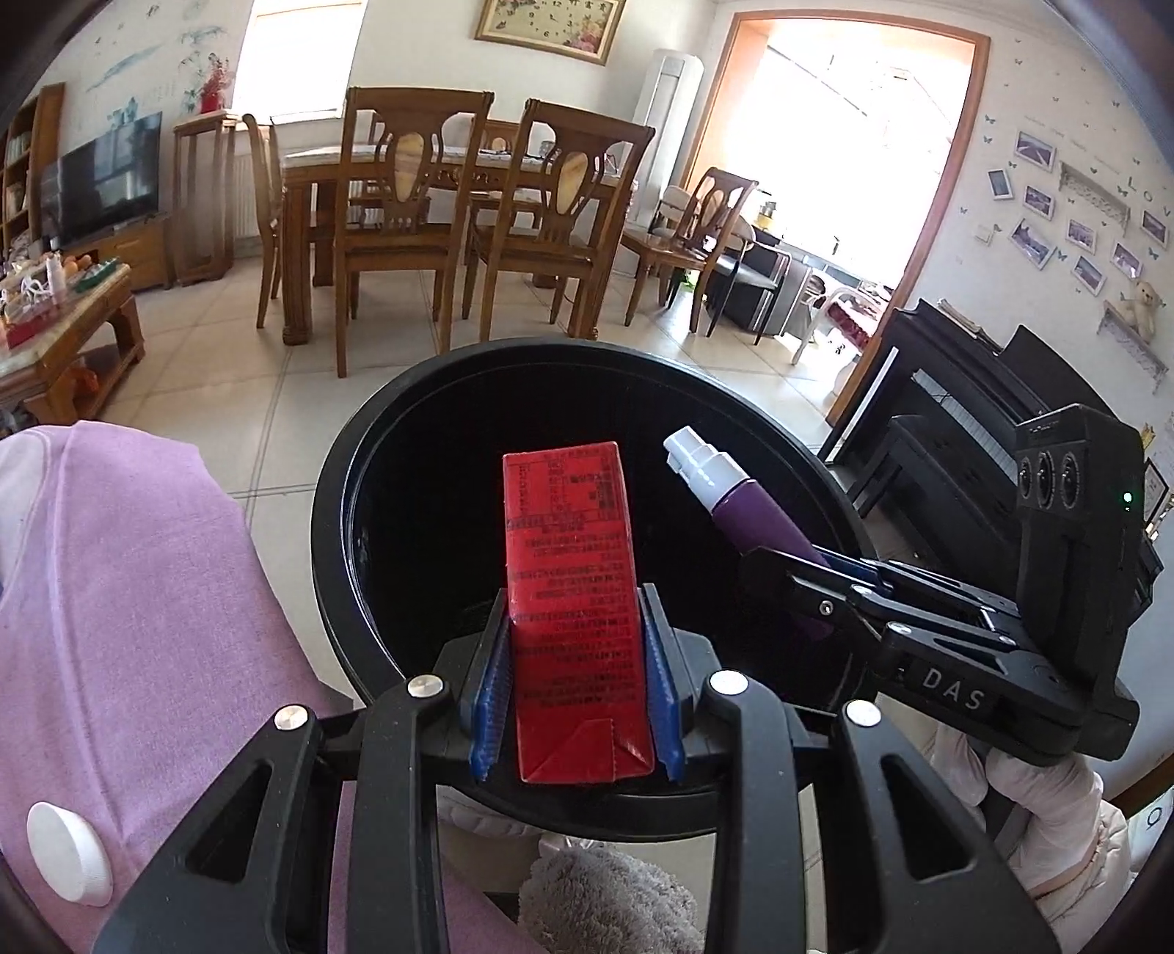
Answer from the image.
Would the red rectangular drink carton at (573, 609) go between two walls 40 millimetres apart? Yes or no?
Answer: Yes.
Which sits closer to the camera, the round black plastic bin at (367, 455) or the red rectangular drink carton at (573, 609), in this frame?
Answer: The red rectangular drink carton.
